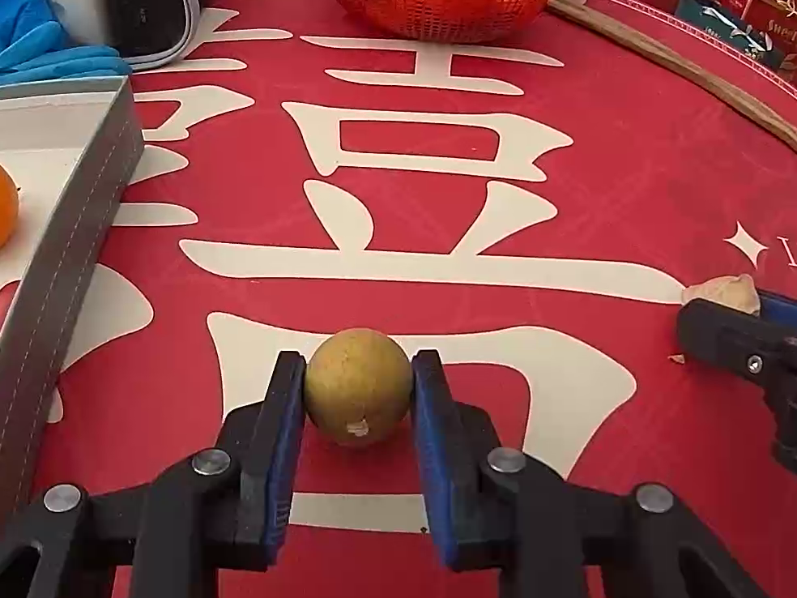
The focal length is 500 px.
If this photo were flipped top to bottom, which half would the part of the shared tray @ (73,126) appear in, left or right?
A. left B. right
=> A
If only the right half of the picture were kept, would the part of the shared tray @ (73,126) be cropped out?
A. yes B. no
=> A
